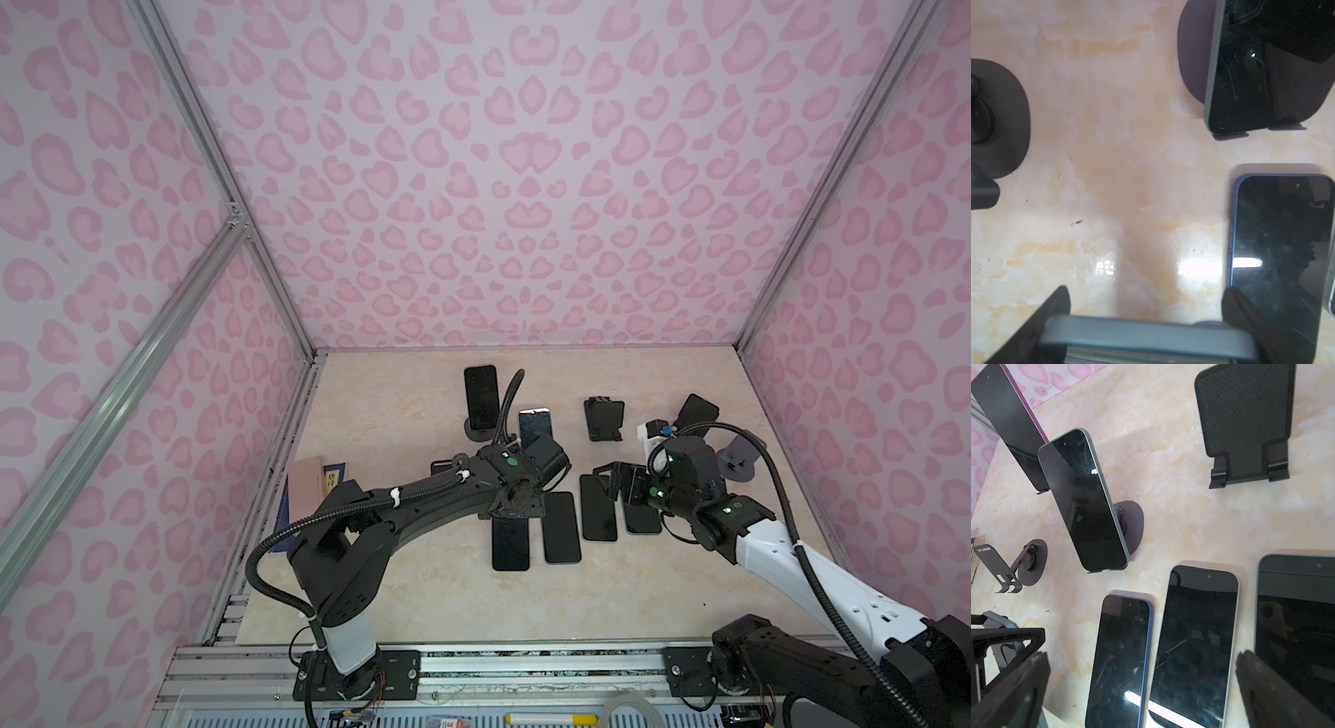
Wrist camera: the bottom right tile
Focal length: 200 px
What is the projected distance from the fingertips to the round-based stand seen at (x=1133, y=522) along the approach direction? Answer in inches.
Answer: 8.0 in
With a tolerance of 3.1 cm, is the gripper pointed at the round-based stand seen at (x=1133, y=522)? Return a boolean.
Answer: true
